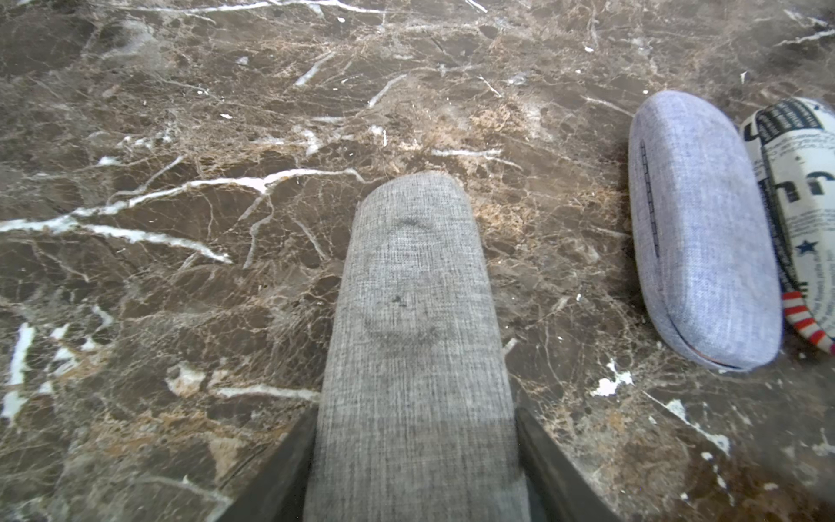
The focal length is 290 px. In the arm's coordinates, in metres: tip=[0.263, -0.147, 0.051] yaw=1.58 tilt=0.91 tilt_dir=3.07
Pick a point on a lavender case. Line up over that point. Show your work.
Lavender case: at (696, 226)
Going straight down, the gripper lands at: (414, 425)
Error right in the image ≈ 0.136 m
Error up in the image ≈ 0.078 m
Image right, in the arm's axes = (cos(yaw), sin(yaw)) = (cos(1.58), sin(1.58)) = (-0.009, 1.000)
Image up, in the arm's axes = (-sin(yaw), cos(yaw)) = (-1.000, -0.009)
Move = error right · image right + error up · image up = 0.136 · (-0.009, 1.000) + 0.078 · (-1.000, -0.009) = (-0.079, 0.135) m
New position = tip + move = (0.263, -0.147) + (-0.079, 0.135) = (0.184, -0.012) m
Length of the move = √((-0.079)² + 0.135²) = 0.156 m
Already lined up (within 0.02 m)? 0.156 ≥ 0.02, so no
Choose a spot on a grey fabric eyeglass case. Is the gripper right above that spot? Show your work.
Grey fabric eyeglass case: at (415, 316)
Going straight down, the gripper lands at: (414, 425)
Error right in the image ≈ -0.001 m
Error up in the image ≈ 0.031 m
Image right, in the arm's axes = (cos(yaw), sin(yaw)) = (cos(1.58), sin(1.58)) = (-0.009, 1.000)
Image up, in the arm's axes = (-sin(yaw), cos(yaw)) = (-1.000, -0.009)
Move = error right · image right + error up · image up = -0.001 · (-0.009, 1.000) + 0.031 · (-1.000, -0.009) = (-0.031, -0.001) m
New position = tip + move = (0.263, -0.147) + (-0.031, -0.001) = (0.232, -0.148) m
Length of the move = √((-0.031)² + (-0.001)²) = 0.031 m
Lined up (within 0.02 m)? 0.031 ≥ 0.02, so no
